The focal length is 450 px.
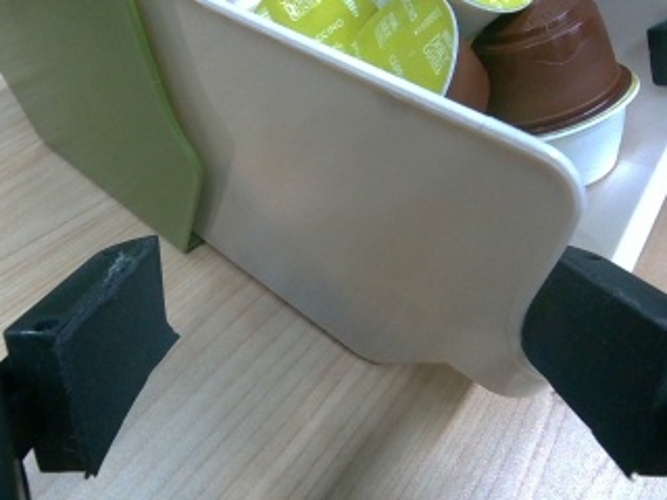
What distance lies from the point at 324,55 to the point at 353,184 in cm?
2.7

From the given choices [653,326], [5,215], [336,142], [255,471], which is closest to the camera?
[653,326]

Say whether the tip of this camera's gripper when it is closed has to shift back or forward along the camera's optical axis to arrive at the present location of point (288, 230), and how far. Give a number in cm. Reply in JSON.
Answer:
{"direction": "forward", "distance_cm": 2.3}

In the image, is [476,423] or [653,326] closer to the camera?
[653,326]

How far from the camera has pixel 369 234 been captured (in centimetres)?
10.3

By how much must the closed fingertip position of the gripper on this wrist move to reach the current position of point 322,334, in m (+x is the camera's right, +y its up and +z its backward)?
(-0.006, -0.024, -0.058)

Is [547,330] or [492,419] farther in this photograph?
[492,419]

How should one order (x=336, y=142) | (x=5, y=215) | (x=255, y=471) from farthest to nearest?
(x=5, y=215), (x=255, y=471), (x=336, y=142)

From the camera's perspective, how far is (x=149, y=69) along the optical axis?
10.0 centimetres

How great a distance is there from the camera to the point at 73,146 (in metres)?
0.196

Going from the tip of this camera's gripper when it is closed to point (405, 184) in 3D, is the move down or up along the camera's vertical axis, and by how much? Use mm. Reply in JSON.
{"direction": "up", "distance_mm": 20}

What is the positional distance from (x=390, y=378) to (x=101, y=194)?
0.158m

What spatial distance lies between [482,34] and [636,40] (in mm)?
58

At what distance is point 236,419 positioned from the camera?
0.151 m

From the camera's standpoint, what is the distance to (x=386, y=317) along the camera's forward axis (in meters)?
0.129

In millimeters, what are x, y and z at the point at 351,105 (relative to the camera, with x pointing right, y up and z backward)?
(3, 26, -80)

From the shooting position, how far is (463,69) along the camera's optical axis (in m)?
0.132

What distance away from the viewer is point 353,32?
0.152m

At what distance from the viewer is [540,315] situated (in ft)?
0.286

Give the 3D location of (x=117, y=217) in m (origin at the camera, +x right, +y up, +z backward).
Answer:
(-0.100, 0.015, -0.202)

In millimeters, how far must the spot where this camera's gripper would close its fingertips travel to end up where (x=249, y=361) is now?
68

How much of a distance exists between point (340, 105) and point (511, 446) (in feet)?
0.417

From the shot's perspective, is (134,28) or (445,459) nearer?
(134,28)

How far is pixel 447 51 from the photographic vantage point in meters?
0.125

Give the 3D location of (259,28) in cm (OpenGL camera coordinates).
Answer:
(-1.4, 4.0, -8.1)

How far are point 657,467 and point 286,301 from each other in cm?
12.4

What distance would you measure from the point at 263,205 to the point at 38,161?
16.0cm
